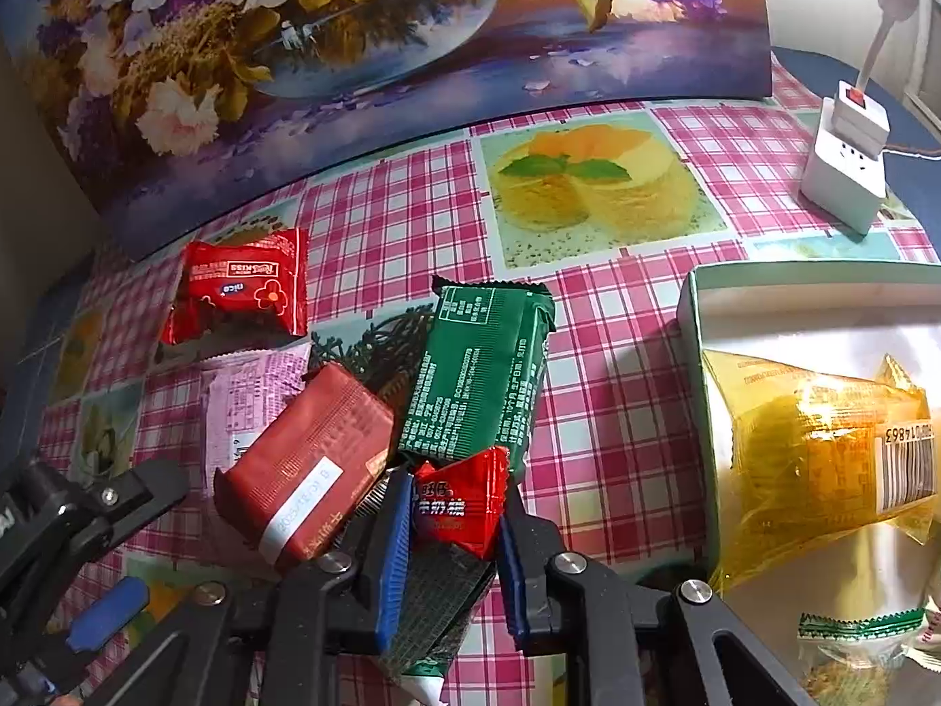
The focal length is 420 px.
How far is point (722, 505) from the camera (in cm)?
9.5
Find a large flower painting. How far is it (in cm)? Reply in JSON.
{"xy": [207, 52], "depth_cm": 18.9}
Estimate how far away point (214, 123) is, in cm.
23.4
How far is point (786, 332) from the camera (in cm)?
13.0
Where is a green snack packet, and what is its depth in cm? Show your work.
Pixel: (482, 368)
Edge pixels: (423, 359), (541, 384)
Span in pixels = sqrt((541 - 423)^2 + (384 - 359)^2) = 121 px
True span ≈ 4.2 cm
Depth = focal length * true span / span in pixels = 420 * 4.2 / 121 = 14.6 cm
